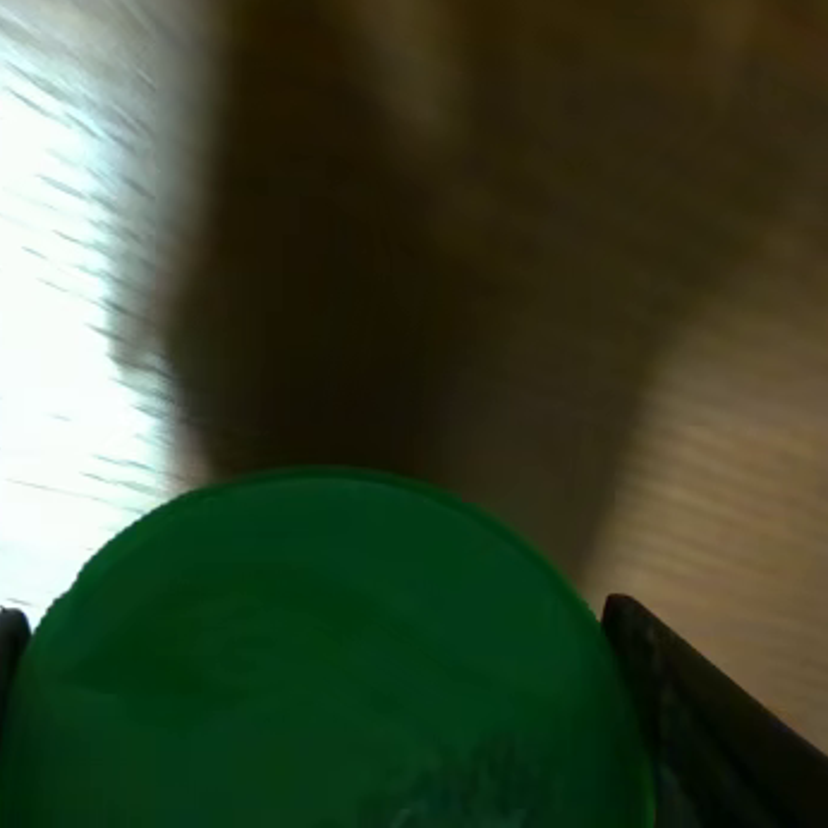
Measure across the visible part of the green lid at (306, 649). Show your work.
Actual span: about 5.8 cm
Edge pixels: (29, 649), (609, 649)
Span in the image = 609 - 29 = 580 px
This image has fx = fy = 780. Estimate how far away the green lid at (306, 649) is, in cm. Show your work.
Distance = focal length * actual span / span in the image = 780 * 5.8 / 580 = 7.8 cm
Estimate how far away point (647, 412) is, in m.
0.12
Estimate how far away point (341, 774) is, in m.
0.07
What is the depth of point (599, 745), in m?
0.07
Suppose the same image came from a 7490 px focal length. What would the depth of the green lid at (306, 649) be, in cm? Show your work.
Distance = focal length * actual span / span in the image = 7490 * 5.8 / 580 = 74.9 cm
